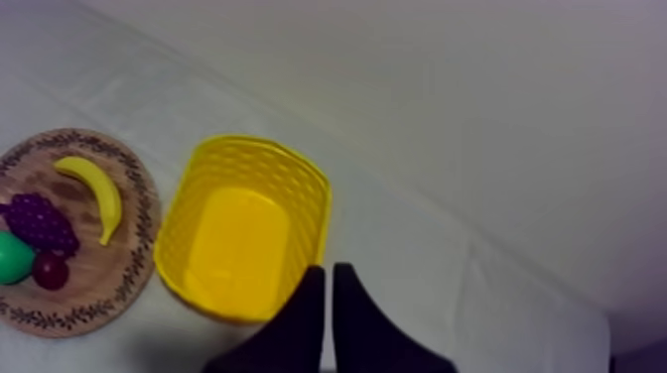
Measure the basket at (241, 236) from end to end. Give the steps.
Actual size ≈ 23.0 cm
Opposite edges: (212, 313), (282, 146)
Apparent size = √((282 − 212)² + (313 − 146)²) = 181 px
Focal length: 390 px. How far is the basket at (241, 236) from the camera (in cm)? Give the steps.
Depth = focal length × actual size ÷ apparent size = 390 × 23.0 ÷ 181 = 49.6 cm
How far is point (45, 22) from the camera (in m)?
0.548
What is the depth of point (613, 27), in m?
0.388
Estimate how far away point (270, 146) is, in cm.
48.6
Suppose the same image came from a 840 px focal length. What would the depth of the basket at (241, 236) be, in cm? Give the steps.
Depth = focal length × actual size ÷ apparent size = 840 × 23.0 ÷ 181 = 106.7 cm
